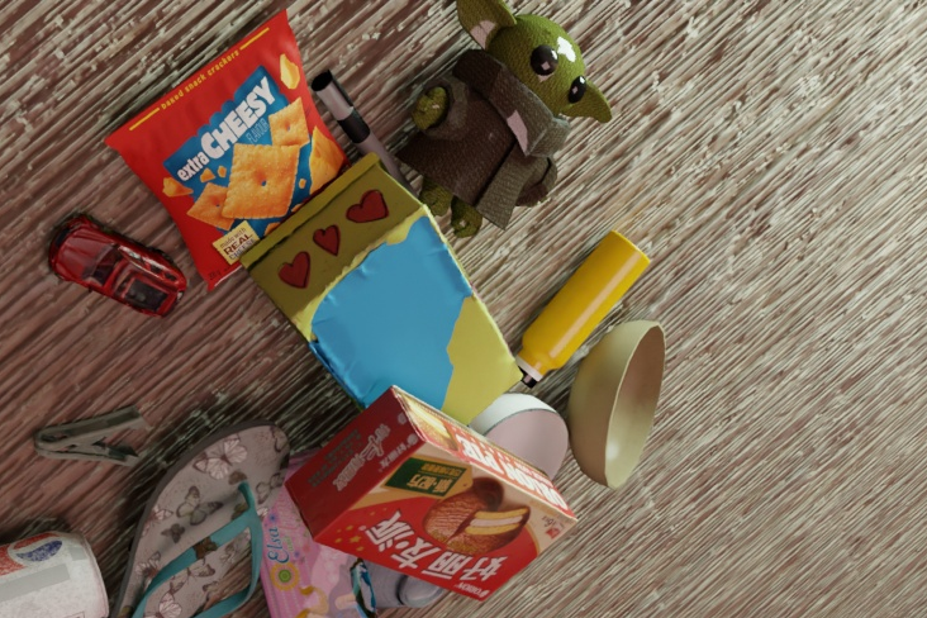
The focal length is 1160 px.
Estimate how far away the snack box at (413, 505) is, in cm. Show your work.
Edges: (322, 447), (532, 561)
Real size ~ 18.4 cm
Apparent size = sqrt((532 - 322)**2 + (561 - 447)**2) = 239 px
Distance = focal length * real size / apparent size = 1160 * 18.4 / 239 = 89.3 cm
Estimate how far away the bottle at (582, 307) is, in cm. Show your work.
Edges: (636, 245), (524, 379)
Real size ~ 14.6 cm
Apparent size = sqrt((636 - 524)**2 + (379 - 245)**2) = 175 px
Distance = focal length * real size / apparent size = 1160 * 14.6 / 175 = 96.8 cm
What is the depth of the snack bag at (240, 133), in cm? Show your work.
Edges: (105, 144), (287, 12)
Real size ~ 14.1 cm
Apparent size = sqrt((287 - 105)**2 + (144 - 12)**2) = 225 px
Distance = focal length * real size / apparent size = 1160 * 14.1 / 225 = 72.7 cm
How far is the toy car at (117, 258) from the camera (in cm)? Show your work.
Edges: (53, 236), (179, 299)
Real size ~ 9.0 cm
Apparent size = sqrt((179 - 53)**2 + (299 - 236)**2) = 141 px
Distance = focal length * real size / apparent size = 1160 * 9.0 / 141 = 74.0 cm
